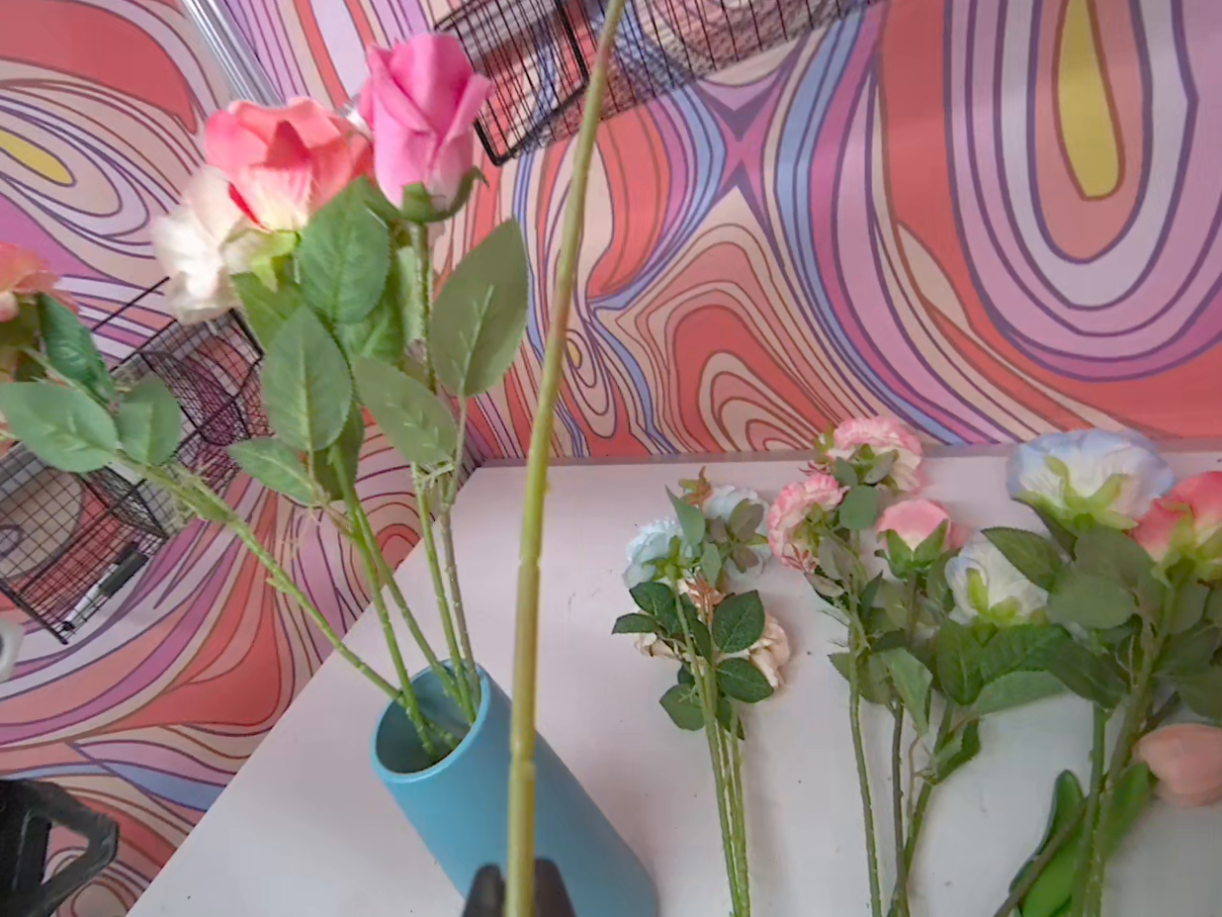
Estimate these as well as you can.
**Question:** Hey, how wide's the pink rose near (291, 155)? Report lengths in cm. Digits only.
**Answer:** 5.8

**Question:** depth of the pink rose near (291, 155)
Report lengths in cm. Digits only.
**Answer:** 28.1

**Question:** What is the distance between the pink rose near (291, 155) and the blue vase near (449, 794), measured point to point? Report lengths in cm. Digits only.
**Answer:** 27.7

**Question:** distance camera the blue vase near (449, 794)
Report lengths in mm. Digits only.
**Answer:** 319

